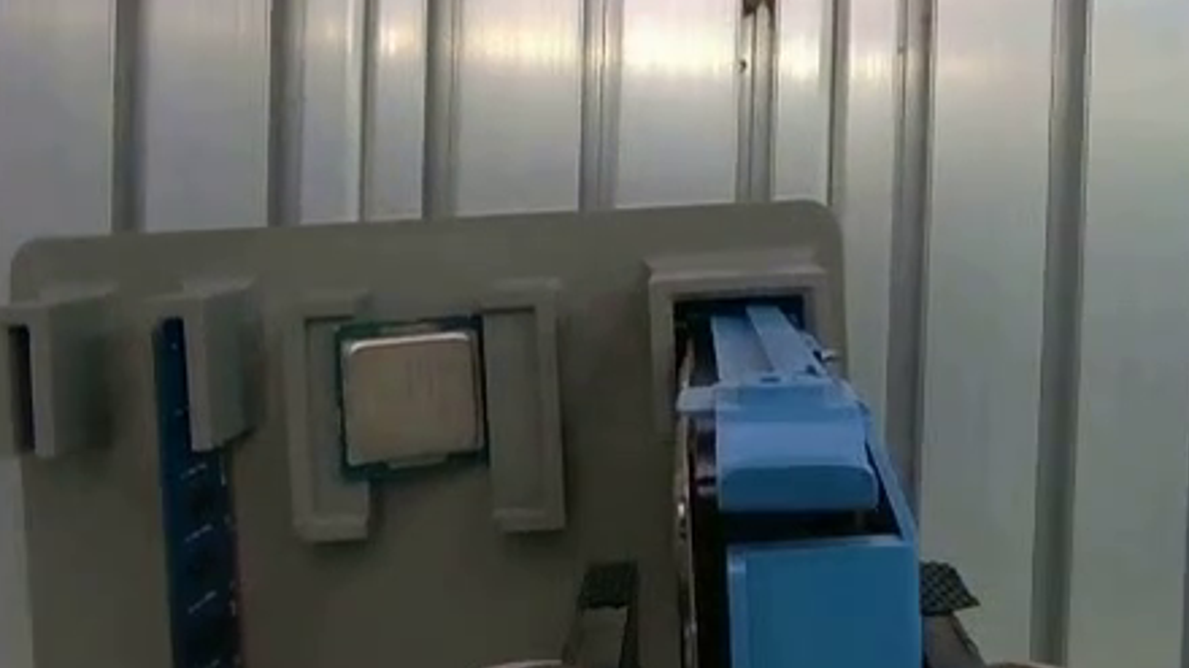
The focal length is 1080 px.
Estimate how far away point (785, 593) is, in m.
0.115
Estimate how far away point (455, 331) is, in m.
0.258
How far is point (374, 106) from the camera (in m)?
0.273
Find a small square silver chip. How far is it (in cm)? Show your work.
Pixel: (412, 385)
Edges: (342, 401), (480, 390)
Apparent size = √((480 − 342)² + (401 − 390)²) = 138 px
Real size ≈ 3.2 cm
Distance from the camera = focal length × real size ÷ apparent size = 1080 × 3.2 ÷ 138 = 25.0 cm
